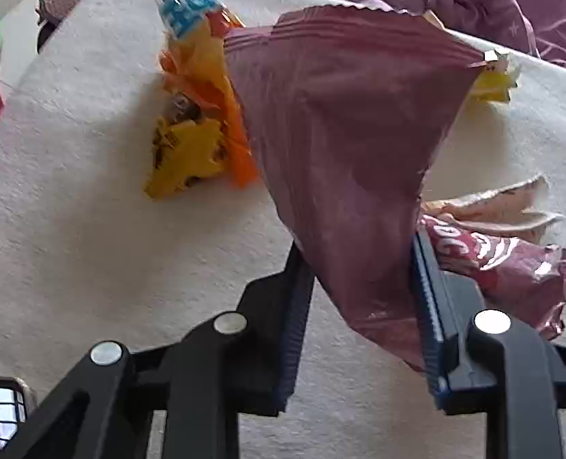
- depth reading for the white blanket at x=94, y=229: 210 mm
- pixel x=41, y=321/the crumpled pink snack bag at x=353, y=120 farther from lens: Pixel x=41, y=321
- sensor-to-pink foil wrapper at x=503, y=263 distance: 120 mm
